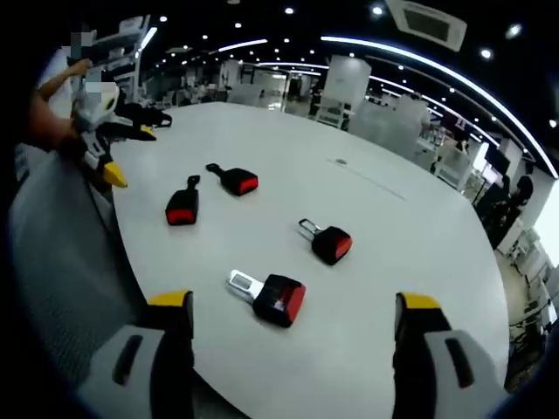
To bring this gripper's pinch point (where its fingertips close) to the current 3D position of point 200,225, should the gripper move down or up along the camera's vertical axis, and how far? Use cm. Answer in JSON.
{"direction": "up", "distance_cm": 4.3}

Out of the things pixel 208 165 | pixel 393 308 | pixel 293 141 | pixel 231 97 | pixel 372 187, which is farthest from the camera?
pixel 231 97

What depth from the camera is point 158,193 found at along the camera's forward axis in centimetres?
30.7

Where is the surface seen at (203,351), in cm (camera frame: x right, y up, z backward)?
(-8.1, -13.7, -13.1)

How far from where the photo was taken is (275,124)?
2.887 ft

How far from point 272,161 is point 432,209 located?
0.527 meters

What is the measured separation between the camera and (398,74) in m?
3.640

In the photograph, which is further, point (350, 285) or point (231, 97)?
point (231, 97)

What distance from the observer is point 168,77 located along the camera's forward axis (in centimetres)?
353.7

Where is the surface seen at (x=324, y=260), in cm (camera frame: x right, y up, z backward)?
(5.5, -6.7, -25.2)

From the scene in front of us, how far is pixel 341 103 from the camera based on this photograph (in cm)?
286.4

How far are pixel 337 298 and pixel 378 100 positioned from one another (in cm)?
625.6

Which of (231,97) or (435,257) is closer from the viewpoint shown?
(435,257)

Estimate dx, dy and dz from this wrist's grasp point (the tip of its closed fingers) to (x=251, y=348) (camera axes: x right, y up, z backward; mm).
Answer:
(-38, -74, -20)

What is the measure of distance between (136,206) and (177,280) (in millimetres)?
196

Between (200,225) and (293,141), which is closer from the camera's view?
(200,225)

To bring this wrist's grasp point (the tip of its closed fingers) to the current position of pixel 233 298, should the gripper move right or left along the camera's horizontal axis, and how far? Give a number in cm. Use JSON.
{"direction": "left", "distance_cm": 6.3}

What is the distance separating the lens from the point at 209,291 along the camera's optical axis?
187 millimetres

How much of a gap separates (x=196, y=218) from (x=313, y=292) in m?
0.208

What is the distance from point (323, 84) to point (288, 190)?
5.910 meters

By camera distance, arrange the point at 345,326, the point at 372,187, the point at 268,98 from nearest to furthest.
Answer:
the point at 345,326, the point at 372,187, the point at 268,98

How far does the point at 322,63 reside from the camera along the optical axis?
4.441 meters

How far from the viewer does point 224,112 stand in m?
1.062

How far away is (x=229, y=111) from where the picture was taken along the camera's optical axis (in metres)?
1.116

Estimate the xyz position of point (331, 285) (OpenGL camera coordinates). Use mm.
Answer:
(59, -94, -220)

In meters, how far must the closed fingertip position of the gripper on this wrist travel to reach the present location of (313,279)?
0.107

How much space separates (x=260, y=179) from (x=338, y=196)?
0.176m
